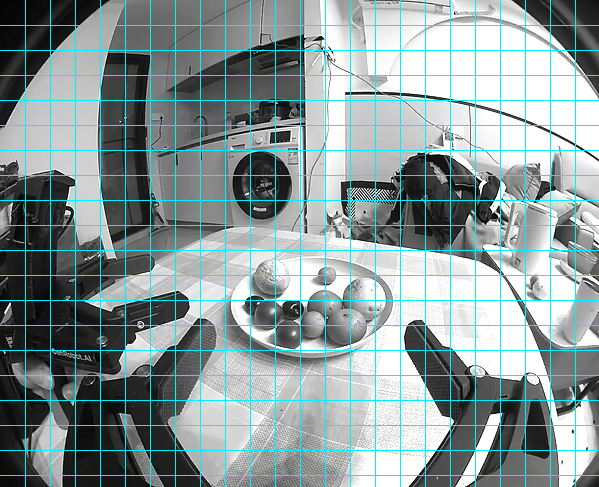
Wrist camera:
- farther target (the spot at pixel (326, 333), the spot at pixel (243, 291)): the spot at pixel (243, 291)
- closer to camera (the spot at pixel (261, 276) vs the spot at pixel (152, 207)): the spot at pixel (261, 276)
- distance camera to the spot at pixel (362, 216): 190.5cm
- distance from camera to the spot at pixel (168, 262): 43.0cm
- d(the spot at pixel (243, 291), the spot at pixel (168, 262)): 25.7cm
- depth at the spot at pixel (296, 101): 173.8cm
